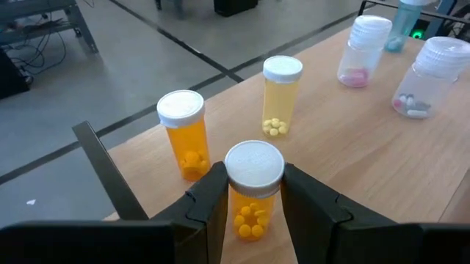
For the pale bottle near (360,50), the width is 3.5 centimetres.
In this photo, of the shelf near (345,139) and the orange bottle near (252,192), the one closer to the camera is the orange bottle.
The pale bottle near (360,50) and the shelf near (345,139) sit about 9.6 centimetres from each other.
